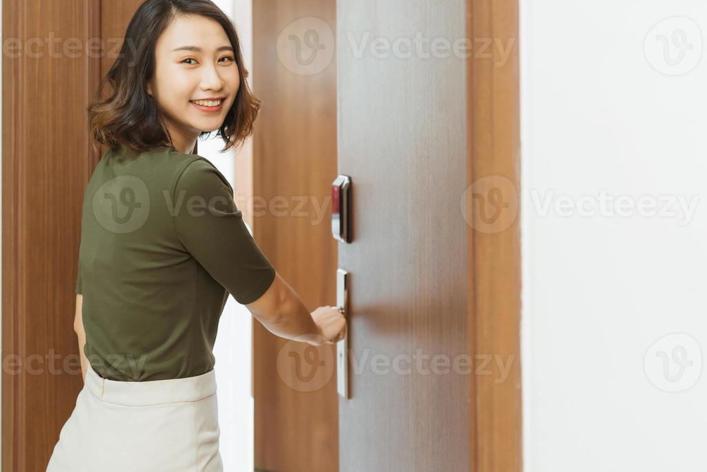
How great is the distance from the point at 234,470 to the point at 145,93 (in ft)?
3.96

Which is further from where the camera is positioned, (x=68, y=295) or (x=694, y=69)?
(x=68, y=295)

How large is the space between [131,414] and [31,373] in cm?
36

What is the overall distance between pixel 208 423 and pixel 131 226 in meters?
0.33

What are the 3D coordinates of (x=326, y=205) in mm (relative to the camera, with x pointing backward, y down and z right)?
(-3036, -125, -111)

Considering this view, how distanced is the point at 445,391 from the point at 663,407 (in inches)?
11.6

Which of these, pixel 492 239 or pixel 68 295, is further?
pixel 68 295

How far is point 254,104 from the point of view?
1382 millimetres

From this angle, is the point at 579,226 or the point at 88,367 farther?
the point at 88,367

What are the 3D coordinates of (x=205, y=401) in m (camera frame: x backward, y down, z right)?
(-1.17, 0.26, -0.23)

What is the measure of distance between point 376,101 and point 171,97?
1.09ft

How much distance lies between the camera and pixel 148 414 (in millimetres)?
1120

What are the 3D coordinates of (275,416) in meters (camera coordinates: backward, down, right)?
(-3.09, 0.74, -0.32)

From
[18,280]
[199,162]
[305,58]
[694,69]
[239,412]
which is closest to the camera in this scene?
[694,69]

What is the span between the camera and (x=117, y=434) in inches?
44.2

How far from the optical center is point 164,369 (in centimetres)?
112

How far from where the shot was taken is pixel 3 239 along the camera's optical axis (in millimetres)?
1359

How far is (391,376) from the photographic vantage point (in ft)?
3.88

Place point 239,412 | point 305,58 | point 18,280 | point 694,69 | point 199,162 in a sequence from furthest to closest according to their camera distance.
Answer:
point 305,58, point 239,412, point 18,280, point 199,162, point 694,69

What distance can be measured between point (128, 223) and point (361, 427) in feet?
1.79

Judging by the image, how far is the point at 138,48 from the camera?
1225 mm

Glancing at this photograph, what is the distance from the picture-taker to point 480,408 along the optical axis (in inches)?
31.7

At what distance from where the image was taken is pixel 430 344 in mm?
1014
